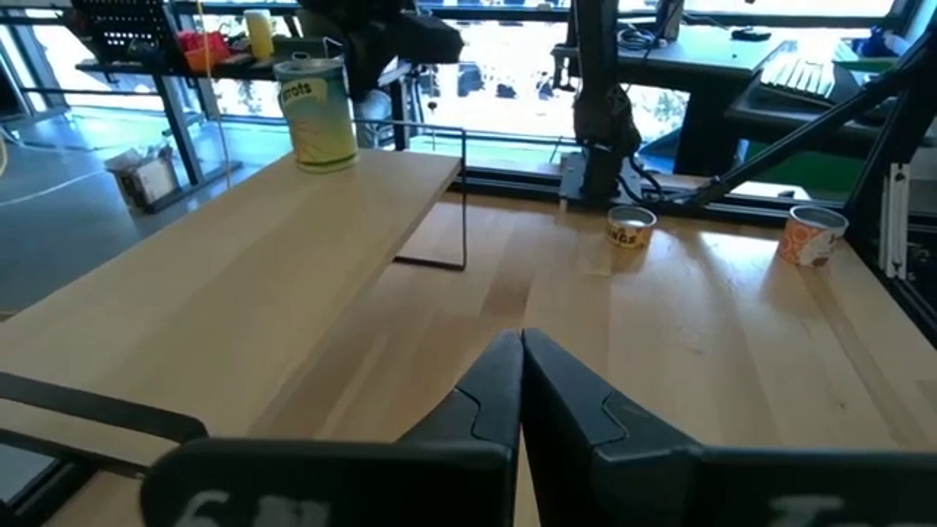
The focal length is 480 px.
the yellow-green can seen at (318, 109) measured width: 6.1 centimeters
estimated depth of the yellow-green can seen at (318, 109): 46.1 centimeters
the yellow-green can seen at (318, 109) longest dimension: 10.2 centimeters
